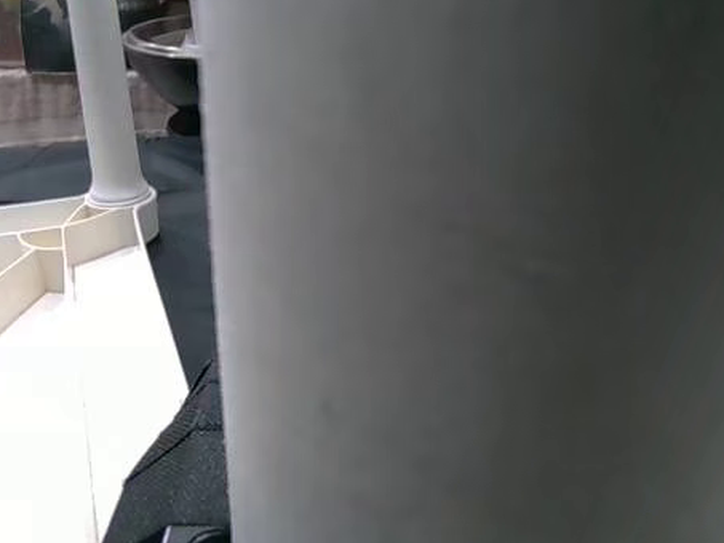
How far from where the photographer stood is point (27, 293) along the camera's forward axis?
40.4 centimetres

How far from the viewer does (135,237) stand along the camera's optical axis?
1.531 feet

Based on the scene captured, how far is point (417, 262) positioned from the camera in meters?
0.044

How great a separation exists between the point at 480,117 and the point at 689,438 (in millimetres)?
30

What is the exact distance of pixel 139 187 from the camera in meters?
0.486

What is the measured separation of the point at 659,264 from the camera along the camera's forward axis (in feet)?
0.142

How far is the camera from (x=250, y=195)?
0.049m

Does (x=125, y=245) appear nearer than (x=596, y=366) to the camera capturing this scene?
No

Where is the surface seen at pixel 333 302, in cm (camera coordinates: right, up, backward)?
(-0.2, -0.2, -4.8)

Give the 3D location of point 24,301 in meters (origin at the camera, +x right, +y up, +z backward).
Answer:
(-0.213, -0.018, -0.399)

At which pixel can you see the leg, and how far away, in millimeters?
(499, 288), 44 millimeters

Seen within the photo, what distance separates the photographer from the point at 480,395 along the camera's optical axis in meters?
0.047

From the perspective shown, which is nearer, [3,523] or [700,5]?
[700,5]

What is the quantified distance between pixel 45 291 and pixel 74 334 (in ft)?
0.199

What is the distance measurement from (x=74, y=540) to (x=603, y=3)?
290 millimetres

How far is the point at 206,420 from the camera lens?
0.078 meters

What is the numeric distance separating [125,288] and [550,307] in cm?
40.8

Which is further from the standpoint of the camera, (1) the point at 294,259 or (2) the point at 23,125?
(2) the point at 23,125
